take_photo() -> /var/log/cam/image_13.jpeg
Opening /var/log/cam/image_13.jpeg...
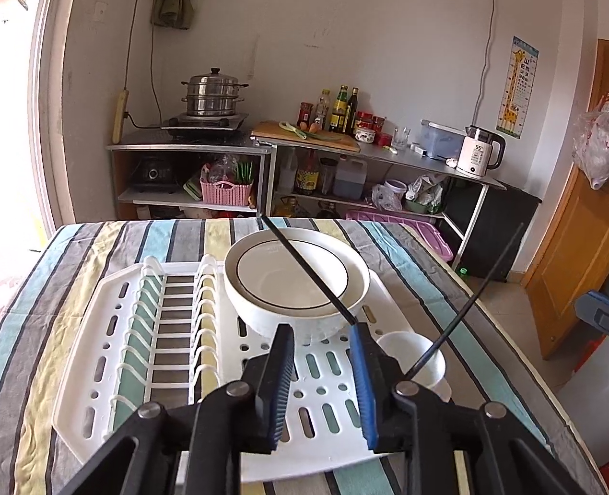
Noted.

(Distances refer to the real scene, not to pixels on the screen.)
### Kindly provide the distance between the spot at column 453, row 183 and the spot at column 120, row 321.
1.74 meters

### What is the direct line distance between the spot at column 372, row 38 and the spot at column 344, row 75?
0.27 meters

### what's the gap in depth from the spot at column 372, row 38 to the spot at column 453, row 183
0.31 meters

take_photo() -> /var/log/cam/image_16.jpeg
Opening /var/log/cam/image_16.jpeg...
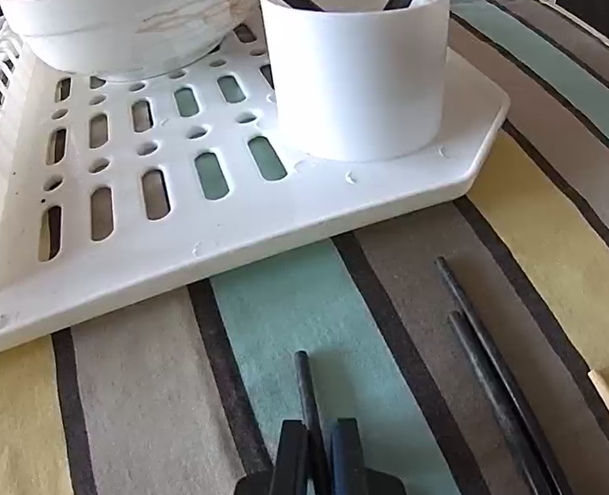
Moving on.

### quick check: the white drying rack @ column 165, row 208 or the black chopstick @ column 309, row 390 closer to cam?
the black chopstick

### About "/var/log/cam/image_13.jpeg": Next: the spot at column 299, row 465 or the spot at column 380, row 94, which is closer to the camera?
the spot at column 299, row 465

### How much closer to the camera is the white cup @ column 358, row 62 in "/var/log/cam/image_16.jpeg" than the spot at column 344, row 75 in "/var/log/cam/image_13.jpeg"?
1.21 meters

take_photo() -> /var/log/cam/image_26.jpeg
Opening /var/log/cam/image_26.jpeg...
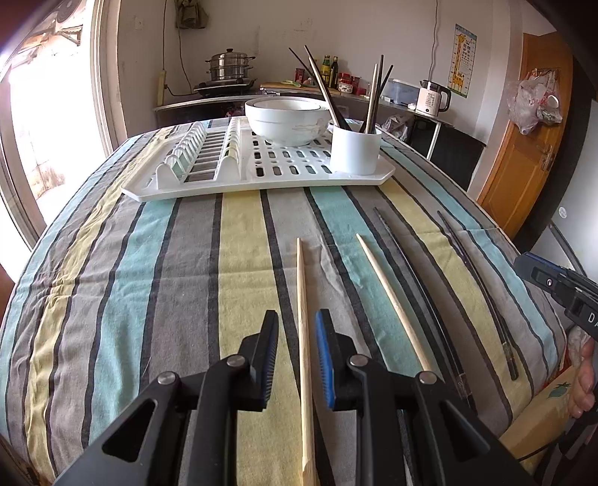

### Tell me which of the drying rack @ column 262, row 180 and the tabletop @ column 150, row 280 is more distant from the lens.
the drying rack

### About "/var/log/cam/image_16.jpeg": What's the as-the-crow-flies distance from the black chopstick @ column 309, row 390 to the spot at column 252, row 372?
0.02 meters

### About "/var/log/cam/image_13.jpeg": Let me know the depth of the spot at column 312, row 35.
1.25 meters

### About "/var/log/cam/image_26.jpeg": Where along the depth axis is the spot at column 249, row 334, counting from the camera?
0.14 meters

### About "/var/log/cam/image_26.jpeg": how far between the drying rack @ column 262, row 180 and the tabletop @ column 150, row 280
0.17 meters

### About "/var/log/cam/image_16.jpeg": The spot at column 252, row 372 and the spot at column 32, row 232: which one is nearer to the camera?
the spot at column 252, row 372

